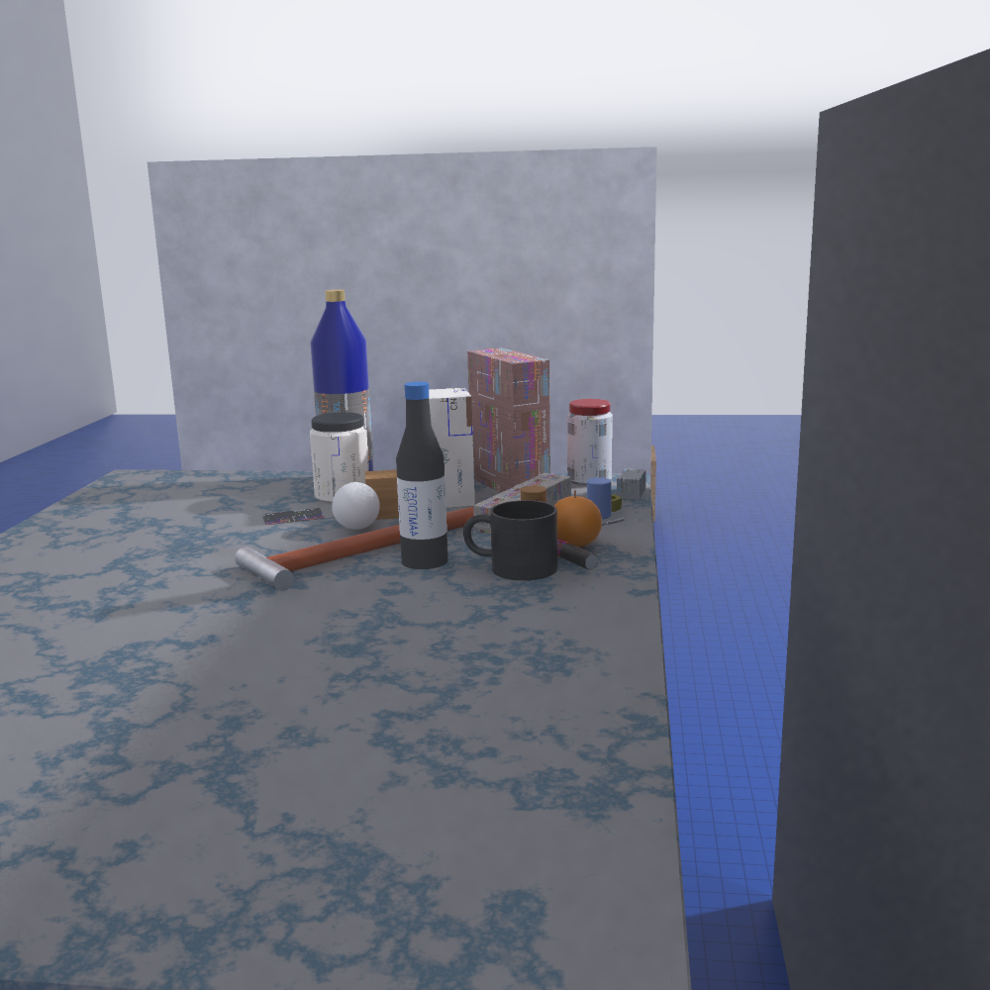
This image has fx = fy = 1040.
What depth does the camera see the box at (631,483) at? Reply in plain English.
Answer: About 5.2ft.
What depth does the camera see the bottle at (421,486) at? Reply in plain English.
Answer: About 4.2ft.
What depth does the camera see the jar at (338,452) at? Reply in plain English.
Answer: About 5.1ft.
